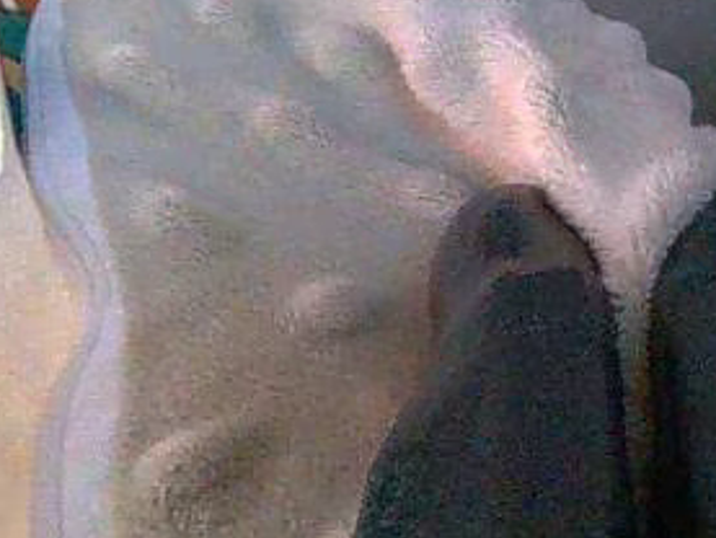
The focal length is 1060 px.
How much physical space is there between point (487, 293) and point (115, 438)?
3.3cm

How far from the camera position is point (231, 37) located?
0.137 metres

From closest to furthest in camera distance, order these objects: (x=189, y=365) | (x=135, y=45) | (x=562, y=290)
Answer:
(x=562, y=290), (x=189, y=365), (x=135, y=45)

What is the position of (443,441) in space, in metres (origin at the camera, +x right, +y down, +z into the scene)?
(0.005, 0.010, 0.066)

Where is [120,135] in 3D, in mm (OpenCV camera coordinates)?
(-27, -15, 126)

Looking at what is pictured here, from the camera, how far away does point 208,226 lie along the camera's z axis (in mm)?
112

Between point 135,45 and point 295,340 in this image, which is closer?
point 295,340

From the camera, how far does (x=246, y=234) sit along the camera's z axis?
11.1 centimetres

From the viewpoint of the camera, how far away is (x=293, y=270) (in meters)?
0.107

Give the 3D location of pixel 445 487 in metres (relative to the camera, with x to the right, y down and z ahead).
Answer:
(0.005, 0.013, 0.063)

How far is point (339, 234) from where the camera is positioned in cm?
11.1

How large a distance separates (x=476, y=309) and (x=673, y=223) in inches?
0.89

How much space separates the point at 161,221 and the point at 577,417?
59 mm

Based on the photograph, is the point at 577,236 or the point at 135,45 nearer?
the point at 577,236

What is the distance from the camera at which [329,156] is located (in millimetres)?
120

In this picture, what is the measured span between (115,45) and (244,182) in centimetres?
3.3

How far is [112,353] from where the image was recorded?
9.7 cm

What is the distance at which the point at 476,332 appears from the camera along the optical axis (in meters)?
0.072

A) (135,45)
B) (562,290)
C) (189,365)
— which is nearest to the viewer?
(562,290)

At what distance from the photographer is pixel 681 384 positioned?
0.223ft
